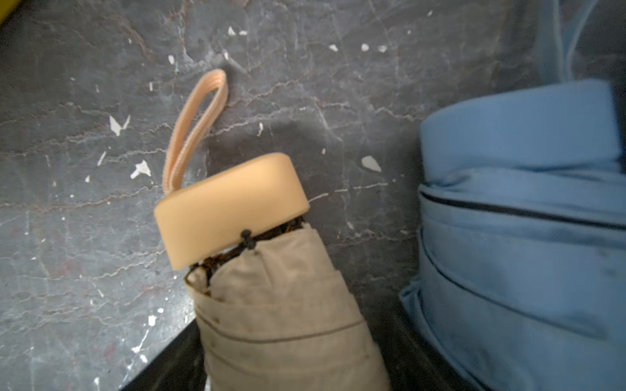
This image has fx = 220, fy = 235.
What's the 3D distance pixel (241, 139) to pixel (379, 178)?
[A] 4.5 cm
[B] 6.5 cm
B
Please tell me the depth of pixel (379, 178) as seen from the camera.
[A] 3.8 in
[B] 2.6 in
A
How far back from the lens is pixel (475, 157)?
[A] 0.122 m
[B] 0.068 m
B
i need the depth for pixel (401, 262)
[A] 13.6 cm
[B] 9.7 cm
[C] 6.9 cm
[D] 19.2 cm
B
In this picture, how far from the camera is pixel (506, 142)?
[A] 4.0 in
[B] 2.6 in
B
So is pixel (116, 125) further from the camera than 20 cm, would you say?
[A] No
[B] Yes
A
